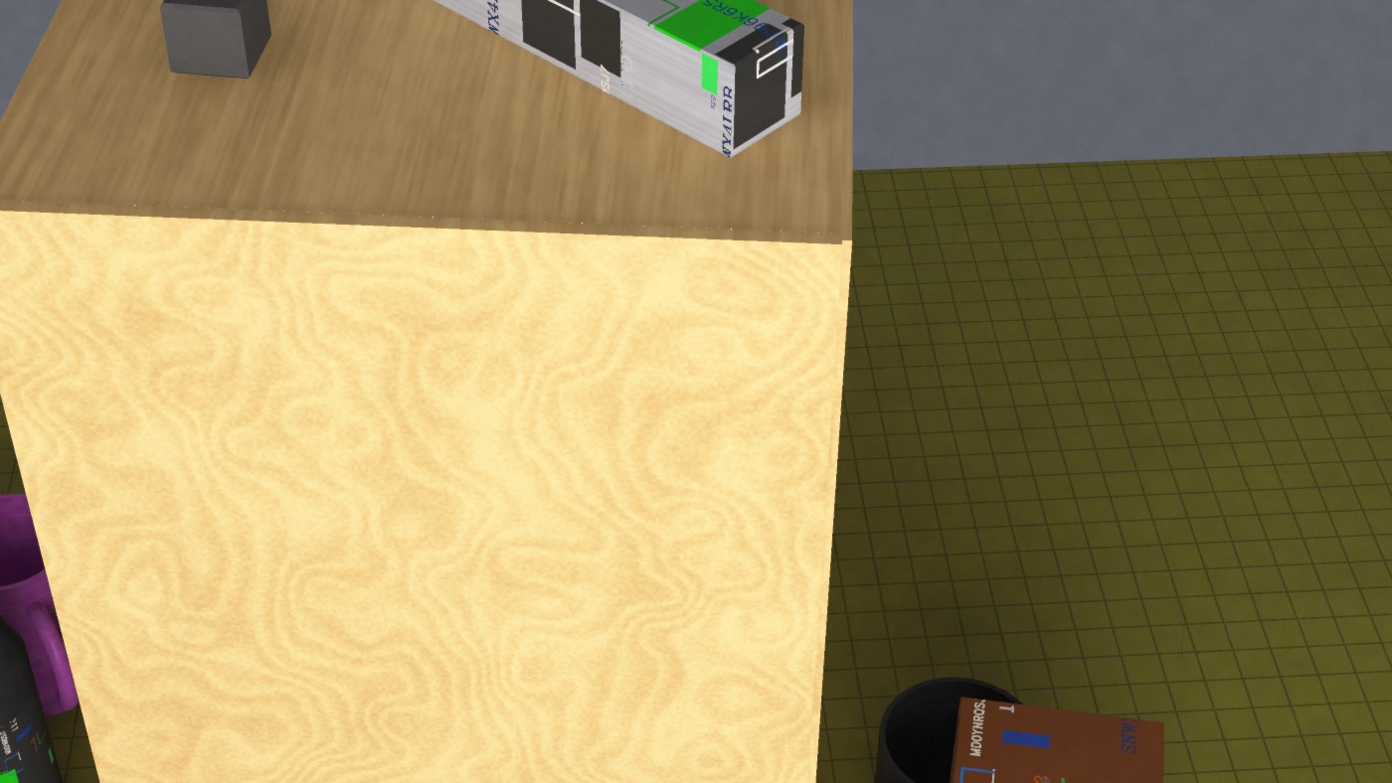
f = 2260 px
Q: For my depth test, please say which of the cube at (x=215, y=36) and point (x=911, y=713) is the farther object.
a: the cube at (x=215, y=36)
b: point (x=911, y=713)
A: b: point (x=911, y=713)
Q: For my depth test, please say which of point (x=438, y=501) and point (x=17, y=761) is the farther object.
a: point (x=438, y=501)
b: point (x=17, y=761)
A: b: point (x=17, y=761)
Q: For my depth test, please say which of point (x=857, y=108) and point (x=641, y=372) is the farther object.
a: point (x=641, y=372)
b: point (x=857, y=108)
A: b: point (x=857, y=108)
Q: For my depth test, please say which of point (x=3, y=672) and point (x=706, y=139) is the farther object.
a: point (x=706, y=139)
b: point (x=3, y=672)
A: b: point (x=3, y=672)
